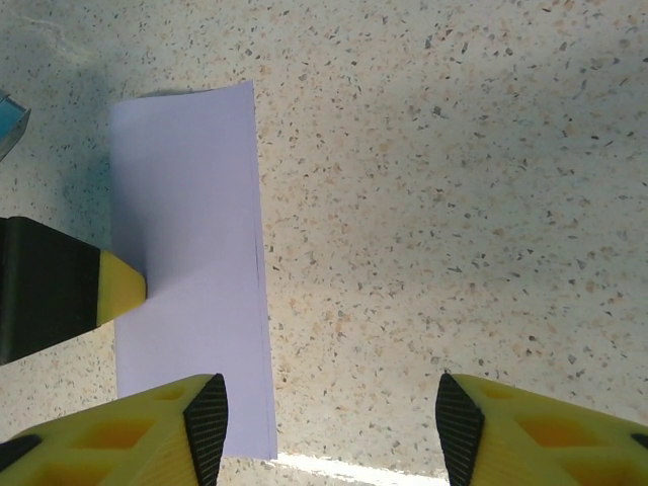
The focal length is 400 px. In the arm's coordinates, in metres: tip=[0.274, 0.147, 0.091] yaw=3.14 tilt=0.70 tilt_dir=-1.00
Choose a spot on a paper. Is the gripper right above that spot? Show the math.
Paper: at (183, 149)
Spot straight below the gripper: (412, 347)
Gap right in the image ≈ -0.129 m
Gap up in the image ≈ 0.108 m
Image right, in the arm's axes = (cos(yaw), sin(yaw)) = (cos(3.14), sin(3.14)) = (-1.000, 0.002)
Image up, in the arm's axes = (-sin(yaw), cos(yaw)) = (-0.002, -1.000)
Move = gap right × image right + gap up × image up = -0.129 × (-1.000, 0.002) + 0.108 × (-0.002, -1.000) = (0.129, -0.108) m
Target = tip + move = (0.274, 0.147) + (0.129, -0.108) = (0.403, 0.039) m
Length of the move = √(0.129² + (-0.108)²) = 0.168 m
Lined up (within 0.02 m)? 0.168 ≥ 0.02, so no
